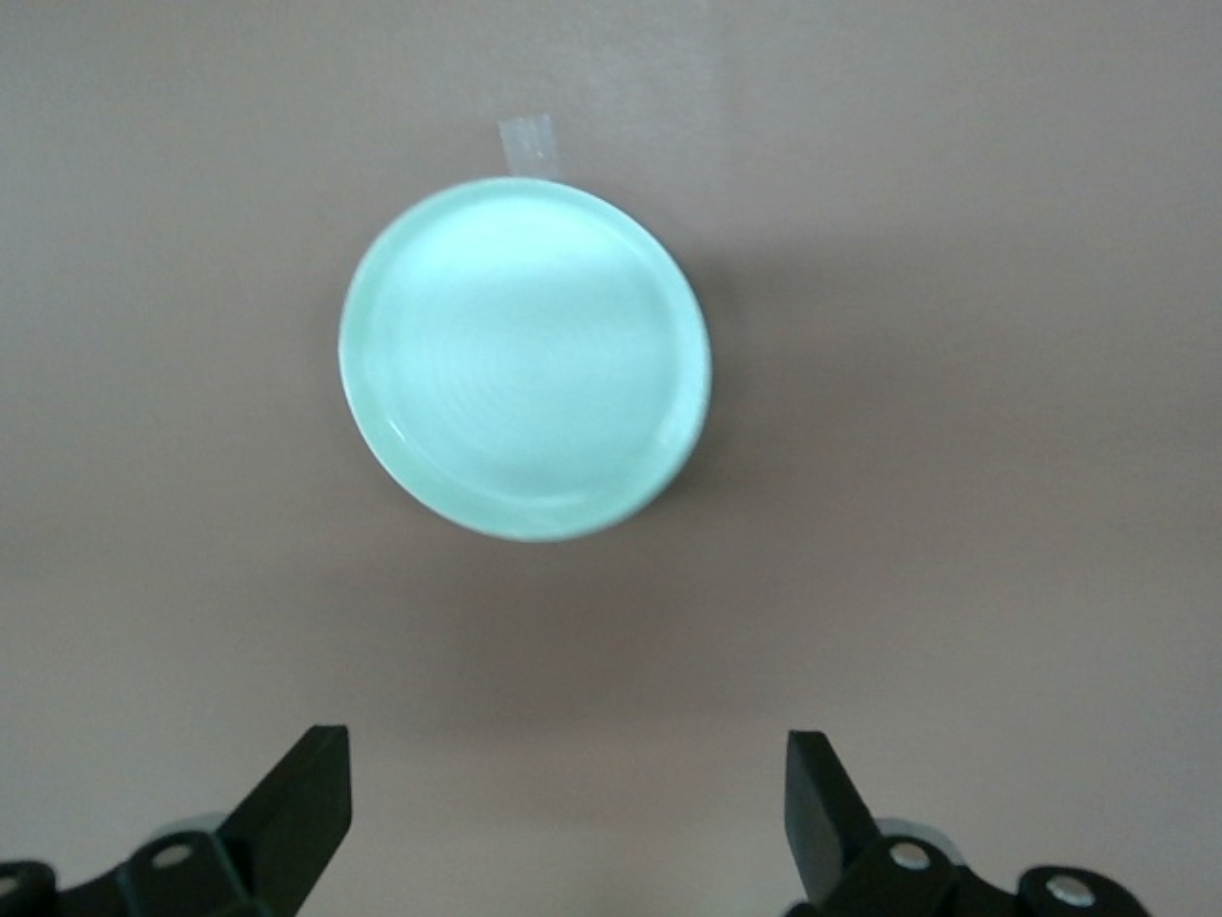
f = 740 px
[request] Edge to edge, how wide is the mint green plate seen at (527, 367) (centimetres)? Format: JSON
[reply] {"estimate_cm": 19.2}
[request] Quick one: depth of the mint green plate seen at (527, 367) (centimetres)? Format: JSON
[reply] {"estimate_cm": 39.8}
